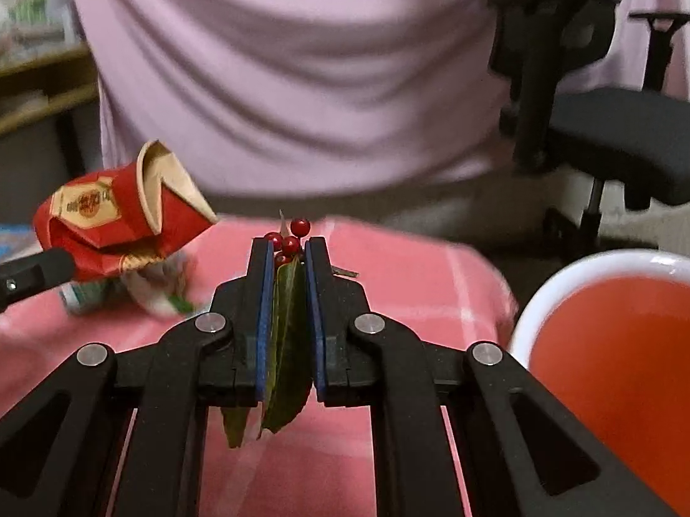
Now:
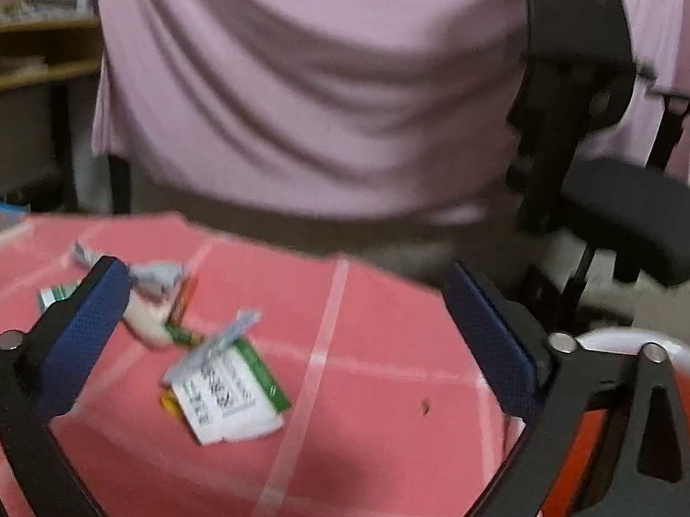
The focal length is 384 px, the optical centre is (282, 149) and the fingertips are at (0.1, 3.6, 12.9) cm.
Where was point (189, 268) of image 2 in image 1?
[189, 251]
